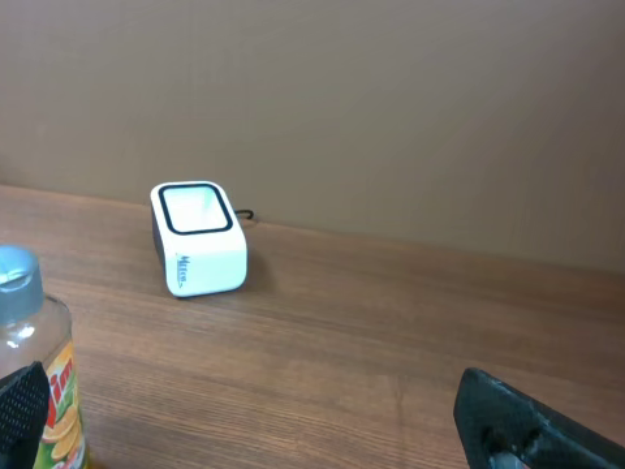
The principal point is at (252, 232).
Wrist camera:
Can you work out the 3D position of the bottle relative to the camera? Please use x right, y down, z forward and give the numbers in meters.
(-0.107, 0.056, 0.187)

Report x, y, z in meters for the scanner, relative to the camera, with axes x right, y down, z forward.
(-0.057, 0.005, 0.446)

